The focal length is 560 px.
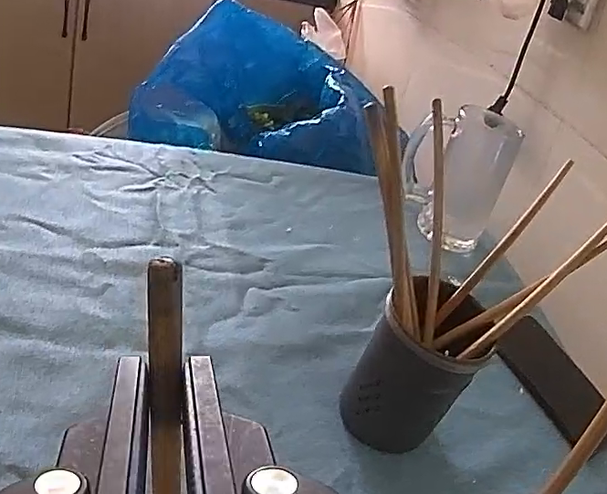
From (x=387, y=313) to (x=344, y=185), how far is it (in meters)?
0.35

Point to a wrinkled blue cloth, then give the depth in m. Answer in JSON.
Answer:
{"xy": [7, 257], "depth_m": 0.411}

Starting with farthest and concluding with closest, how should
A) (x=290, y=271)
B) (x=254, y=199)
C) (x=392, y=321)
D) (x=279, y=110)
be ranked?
(x=279, y=110)
(x=254, y=199)
(x=290, y=271)
(x=392, y=321)

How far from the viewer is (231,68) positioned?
86.7cm

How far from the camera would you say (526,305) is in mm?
343

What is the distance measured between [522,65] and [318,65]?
0.34m

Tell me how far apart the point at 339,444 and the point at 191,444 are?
12.07 inches

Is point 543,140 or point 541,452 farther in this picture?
point 543,140

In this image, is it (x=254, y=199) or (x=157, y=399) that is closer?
(x=157, y=399)

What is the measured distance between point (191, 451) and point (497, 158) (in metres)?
0.56

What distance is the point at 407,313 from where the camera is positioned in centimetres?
36.3

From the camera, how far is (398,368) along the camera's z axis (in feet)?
1.13

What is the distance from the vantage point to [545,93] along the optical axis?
74.9cm

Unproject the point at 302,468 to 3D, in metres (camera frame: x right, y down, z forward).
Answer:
(0.005, 0.144, 0.349)

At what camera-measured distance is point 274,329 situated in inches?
17.58

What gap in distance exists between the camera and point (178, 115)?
827 millimetres

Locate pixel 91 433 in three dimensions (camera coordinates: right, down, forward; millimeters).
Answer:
(-36, 34, 91)

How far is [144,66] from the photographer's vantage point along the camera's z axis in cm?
146.0
